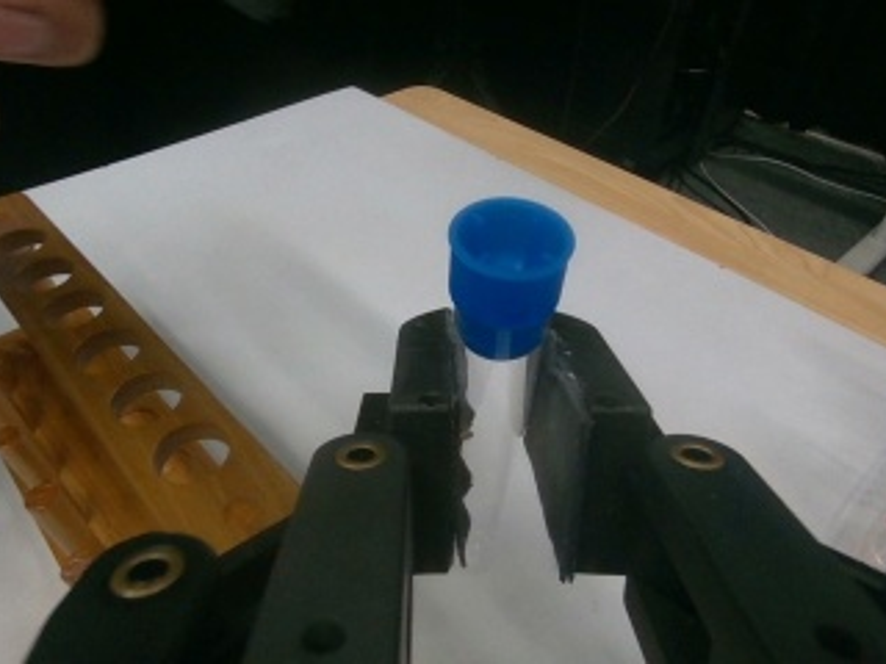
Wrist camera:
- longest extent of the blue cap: 0.019 meters
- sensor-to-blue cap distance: 0.068 meters
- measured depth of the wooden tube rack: 0.183 meters
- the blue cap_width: 0.012 meters
